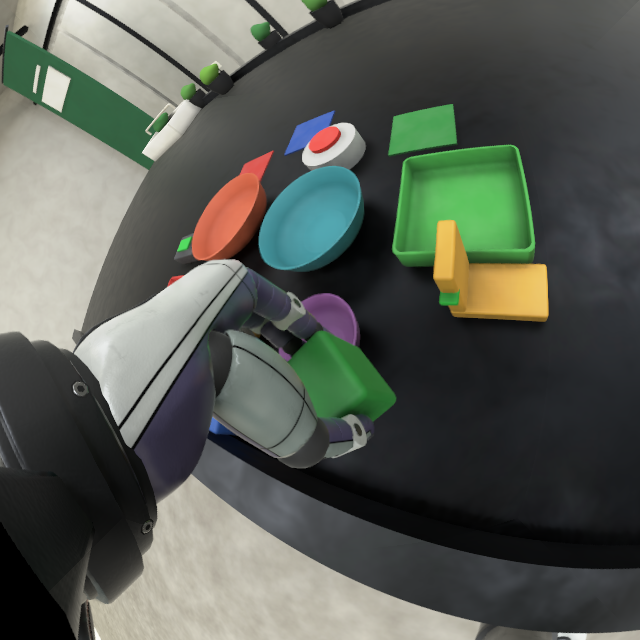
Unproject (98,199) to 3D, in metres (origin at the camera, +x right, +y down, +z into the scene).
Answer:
(-4.108, -2.235, 4.023)

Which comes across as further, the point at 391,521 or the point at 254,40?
the point at 254,40

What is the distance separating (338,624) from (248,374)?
148.6cm

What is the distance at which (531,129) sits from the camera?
244mm

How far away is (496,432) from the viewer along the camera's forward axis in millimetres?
200

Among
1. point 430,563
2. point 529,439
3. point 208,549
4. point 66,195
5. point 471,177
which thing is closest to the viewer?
point 430,563

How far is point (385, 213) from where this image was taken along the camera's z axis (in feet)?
1.10

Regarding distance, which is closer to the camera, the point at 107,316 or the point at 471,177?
the point at 471,177

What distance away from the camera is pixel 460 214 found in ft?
0.90

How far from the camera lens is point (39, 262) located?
3.28m

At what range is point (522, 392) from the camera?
0.648 feet

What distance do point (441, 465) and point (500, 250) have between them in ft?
0.63

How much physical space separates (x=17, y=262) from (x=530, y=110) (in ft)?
19.61

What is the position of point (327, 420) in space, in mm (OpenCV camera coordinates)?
(3, 41, 115)

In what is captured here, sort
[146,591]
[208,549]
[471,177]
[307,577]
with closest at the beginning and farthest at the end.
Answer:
[471,177] → [307,577] → [208,549] → [146,591]

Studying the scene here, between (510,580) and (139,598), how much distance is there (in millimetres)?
3622

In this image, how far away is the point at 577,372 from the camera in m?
0.17

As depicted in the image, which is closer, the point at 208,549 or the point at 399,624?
the point at 399,624

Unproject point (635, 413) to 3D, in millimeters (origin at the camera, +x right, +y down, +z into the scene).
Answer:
(255, 76, 128)

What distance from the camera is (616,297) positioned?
0.16 meters

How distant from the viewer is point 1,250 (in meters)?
2.64

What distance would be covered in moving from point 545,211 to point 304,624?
169.6 centimetres

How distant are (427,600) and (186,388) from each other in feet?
0.78
